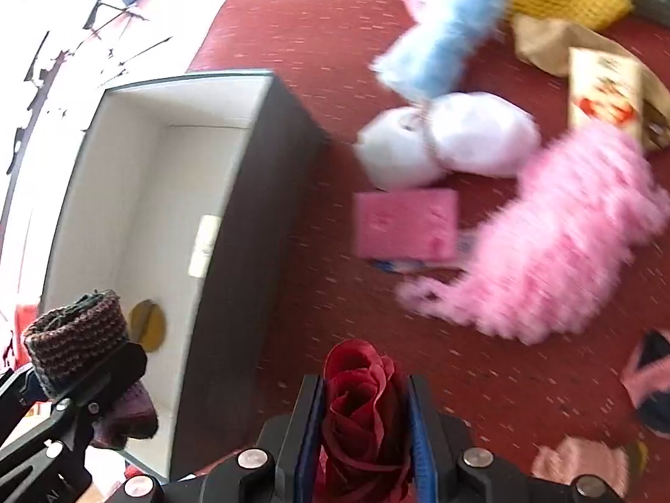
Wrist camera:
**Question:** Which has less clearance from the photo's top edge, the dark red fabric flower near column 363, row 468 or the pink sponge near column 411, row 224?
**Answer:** the pink sponge

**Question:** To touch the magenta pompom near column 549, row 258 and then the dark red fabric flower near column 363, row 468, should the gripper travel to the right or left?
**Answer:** left

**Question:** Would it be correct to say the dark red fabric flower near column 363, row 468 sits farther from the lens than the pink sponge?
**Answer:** no

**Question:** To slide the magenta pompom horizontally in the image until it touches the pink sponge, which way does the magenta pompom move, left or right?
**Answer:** left

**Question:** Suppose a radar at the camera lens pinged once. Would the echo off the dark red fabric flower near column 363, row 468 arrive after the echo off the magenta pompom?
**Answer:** no

